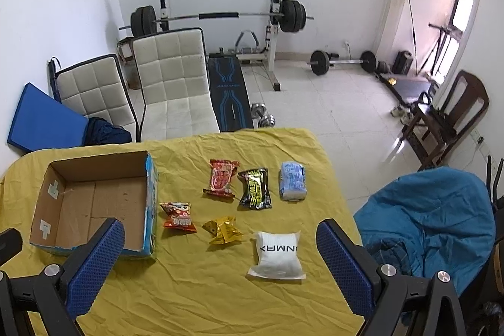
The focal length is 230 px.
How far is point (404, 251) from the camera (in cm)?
57.8
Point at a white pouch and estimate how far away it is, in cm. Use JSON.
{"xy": [278, 255], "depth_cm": 44.3}
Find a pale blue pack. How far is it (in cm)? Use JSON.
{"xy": [293, 181], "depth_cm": 57.0}
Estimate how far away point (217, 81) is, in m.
1.82
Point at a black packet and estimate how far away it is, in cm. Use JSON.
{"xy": [254, 188], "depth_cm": 59.1}
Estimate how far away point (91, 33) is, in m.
1.31
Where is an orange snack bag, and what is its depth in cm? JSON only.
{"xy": [179, 216], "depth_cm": 51.6}
